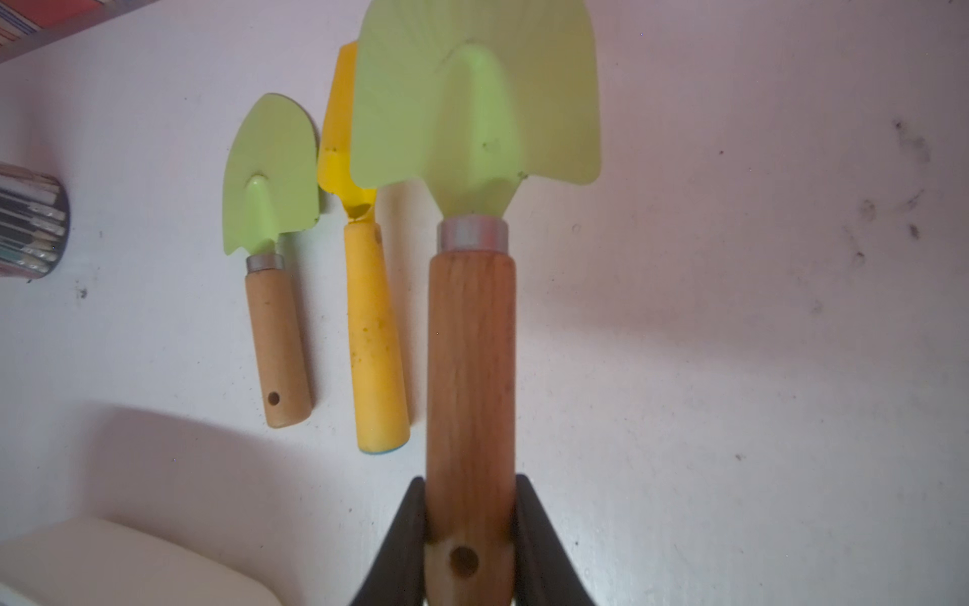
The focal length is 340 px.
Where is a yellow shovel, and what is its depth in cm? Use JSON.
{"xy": [381, 421], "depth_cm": 15.7}
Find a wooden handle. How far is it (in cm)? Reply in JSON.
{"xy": [469, 552], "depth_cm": 7.4}
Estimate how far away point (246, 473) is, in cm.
21.1
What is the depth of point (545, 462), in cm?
15.5
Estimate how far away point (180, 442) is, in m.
0.230
